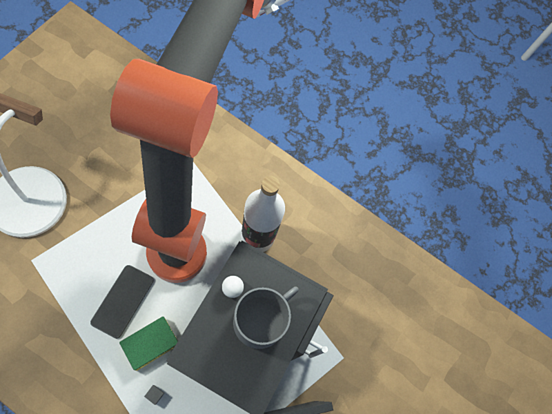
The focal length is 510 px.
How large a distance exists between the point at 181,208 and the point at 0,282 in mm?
501

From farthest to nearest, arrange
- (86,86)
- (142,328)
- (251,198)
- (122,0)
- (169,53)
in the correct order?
(122,0), (86,86), (142,328), (251,198), (169,53)

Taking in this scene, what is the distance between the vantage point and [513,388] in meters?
1.081

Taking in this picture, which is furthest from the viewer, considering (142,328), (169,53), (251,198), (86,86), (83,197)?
(86,86)

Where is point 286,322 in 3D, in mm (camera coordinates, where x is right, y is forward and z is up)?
(17, 865, -196)

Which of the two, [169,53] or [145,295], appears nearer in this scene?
[169,53]

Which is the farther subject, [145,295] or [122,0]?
[122,0]

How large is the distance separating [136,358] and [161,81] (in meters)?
0.602

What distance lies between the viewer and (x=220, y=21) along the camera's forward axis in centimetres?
72.5

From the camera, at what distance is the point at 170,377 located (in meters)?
1.016

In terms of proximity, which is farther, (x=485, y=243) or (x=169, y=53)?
(x=485, y=243)

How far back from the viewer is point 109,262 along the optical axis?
3.549ft

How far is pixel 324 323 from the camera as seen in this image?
3.565 feet

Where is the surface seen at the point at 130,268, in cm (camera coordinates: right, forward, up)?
(-30.5, 107.4, -12.8)

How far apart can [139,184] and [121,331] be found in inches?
12.79

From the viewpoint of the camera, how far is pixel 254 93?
196.7 centimetres

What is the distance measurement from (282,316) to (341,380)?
24.9 cm

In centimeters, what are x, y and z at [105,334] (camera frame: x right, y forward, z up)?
(-34.3, 103.1, -25.8)

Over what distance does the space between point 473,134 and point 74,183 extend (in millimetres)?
1521

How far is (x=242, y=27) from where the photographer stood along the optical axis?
81.38 inches

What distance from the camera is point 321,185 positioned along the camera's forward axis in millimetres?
1196

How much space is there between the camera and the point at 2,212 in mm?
1077

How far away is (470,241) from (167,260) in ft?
4.077
